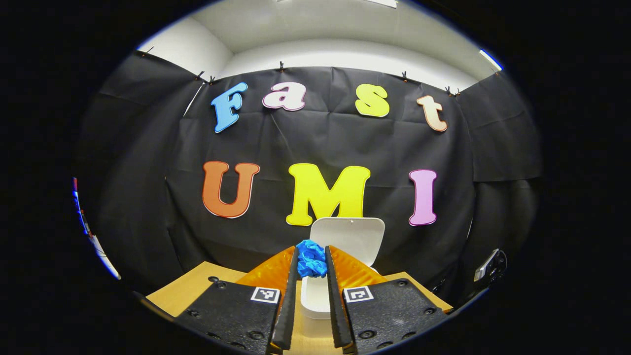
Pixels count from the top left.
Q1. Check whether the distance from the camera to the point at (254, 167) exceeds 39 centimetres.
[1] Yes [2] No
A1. [1] Yes

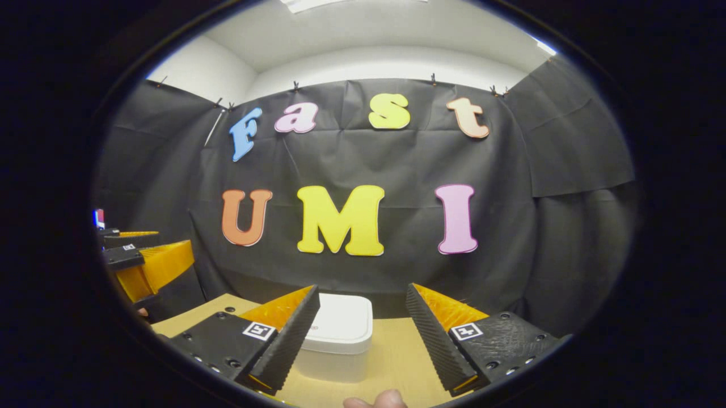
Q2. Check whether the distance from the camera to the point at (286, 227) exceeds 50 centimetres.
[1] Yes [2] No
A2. [1] Yes

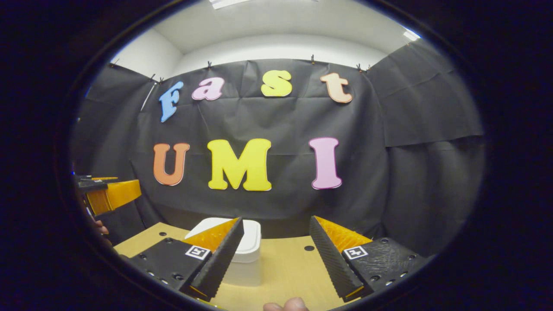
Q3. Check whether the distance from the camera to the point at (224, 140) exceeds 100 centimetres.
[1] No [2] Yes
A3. [1] No

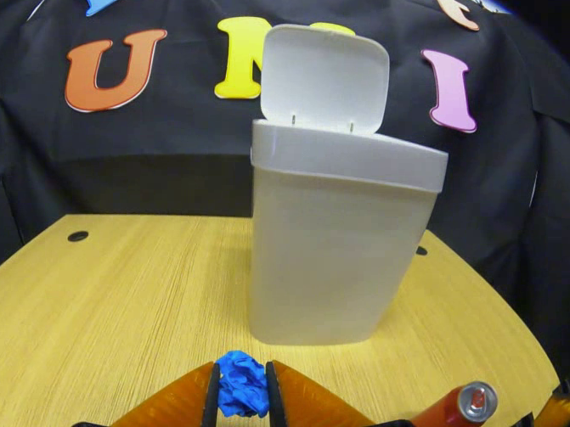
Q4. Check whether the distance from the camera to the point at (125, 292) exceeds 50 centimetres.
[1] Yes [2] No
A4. [2] No

